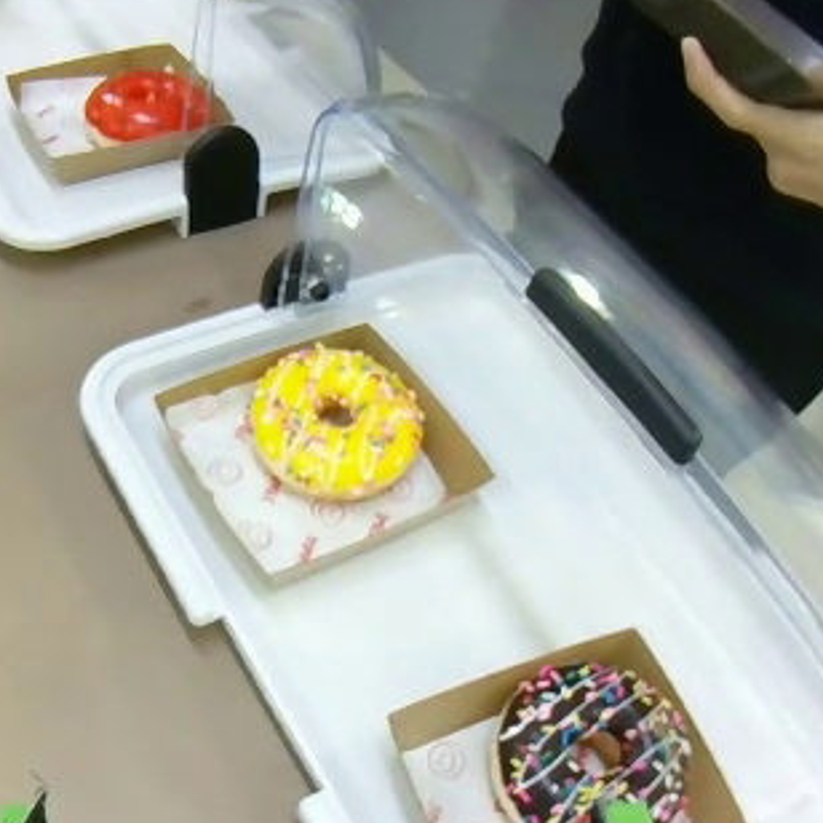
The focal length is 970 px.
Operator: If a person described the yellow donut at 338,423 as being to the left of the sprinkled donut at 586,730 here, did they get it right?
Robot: Yes
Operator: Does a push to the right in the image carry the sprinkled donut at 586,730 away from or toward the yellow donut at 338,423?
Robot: Away from
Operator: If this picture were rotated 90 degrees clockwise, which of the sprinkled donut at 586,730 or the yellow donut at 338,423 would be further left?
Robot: The sprinkled donut
